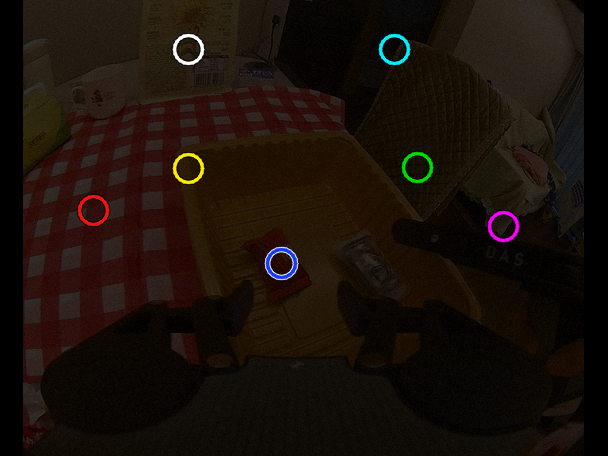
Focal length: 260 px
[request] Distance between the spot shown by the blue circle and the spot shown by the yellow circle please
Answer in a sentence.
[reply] The distance separating the spot shown by the blue circle and the spot shown by the yellow circle is roughly 4.9 in.
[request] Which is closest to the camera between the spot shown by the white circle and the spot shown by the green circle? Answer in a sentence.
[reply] When the spot shown by the white circle and the spot shown by the green circle are compared by distance to the camera, the closer is the spot shown by the white circle.
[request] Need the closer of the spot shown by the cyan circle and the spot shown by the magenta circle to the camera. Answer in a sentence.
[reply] Of the spot shown by the cyan circle and the spot shown by the magenta circle, the one in front from the camera's view is the spot shown by the magenta circle.
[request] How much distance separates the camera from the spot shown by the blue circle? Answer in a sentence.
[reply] Measured from the camera, the spot shown by the blue circle is 9.2 in away.
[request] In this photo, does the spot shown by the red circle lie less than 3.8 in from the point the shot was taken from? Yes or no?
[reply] No
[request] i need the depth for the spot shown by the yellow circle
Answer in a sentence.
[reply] The picture puts the spot shown by the yellow circle at a depth of 9.0 in.
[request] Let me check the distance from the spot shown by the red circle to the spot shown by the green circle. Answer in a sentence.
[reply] Going straight from the spot shown by the red circle to the spot shown by the green circle covers 32.2 in.
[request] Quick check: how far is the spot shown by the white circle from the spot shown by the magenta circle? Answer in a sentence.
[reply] Going straight from the spot shown by the white circle to the spot shown by the magenta circle covers 74.1 in.
